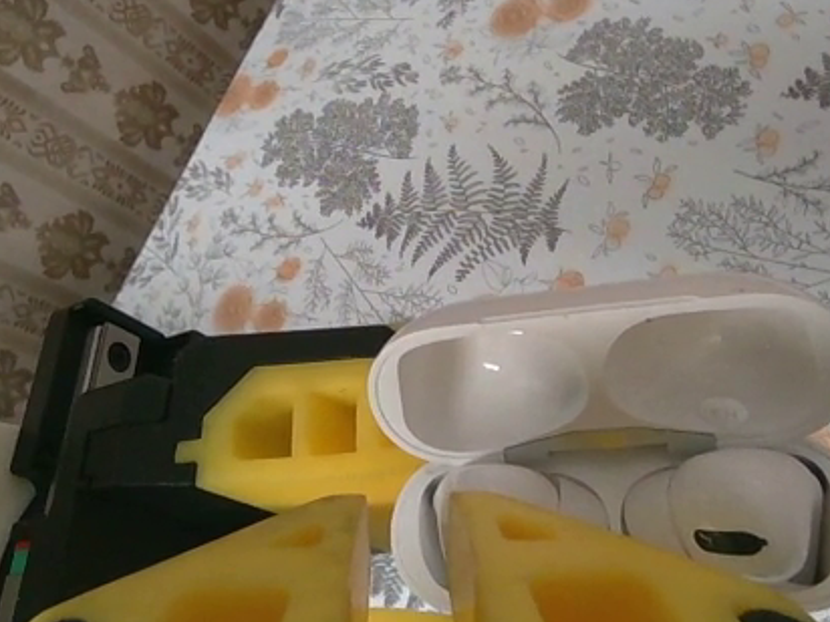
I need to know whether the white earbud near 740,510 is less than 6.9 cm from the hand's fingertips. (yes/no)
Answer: Yes.
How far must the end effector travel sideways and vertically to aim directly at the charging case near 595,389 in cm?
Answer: Right: 2.3 cm / up: 1.1 cm.
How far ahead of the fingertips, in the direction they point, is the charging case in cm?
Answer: Roughly 1.2 cm.
